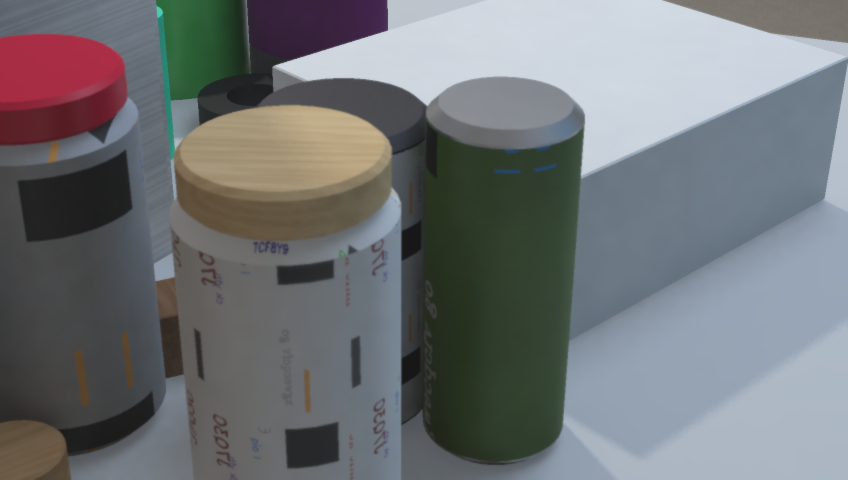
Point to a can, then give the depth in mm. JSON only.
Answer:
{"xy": [499, 265], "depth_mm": 445}

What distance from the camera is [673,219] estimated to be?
584 mm

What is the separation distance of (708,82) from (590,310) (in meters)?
0.127

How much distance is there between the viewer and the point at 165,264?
616 mm

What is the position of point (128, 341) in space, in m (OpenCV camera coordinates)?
(-0.106, 0.036, 0.479)

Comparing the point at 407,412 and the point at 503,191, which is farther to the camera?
the point at 407,412

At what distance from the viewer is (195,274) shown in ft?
1.220

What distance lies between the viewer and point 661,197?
0.571 metres

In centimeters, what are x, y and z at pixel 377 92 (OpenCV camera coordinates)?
(-1.7, -5.3, 48.2)

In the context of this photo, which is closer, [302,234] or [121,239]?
[302,234]

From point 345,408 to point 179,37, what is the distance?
42.9 centimetres

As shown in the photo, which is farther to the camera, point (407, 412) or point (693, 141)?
point (693, 141)

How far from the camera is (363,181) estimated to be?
363 mm

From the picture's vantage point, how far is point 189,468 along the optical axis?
1.597 feet

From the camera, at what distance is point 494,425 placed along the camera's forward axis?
47.6cm

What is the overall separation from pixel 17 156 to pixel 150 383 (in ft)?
0.359

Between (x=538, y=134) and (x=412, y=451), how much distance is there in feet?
0.454

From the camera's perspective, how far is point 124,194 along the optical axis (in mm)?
457
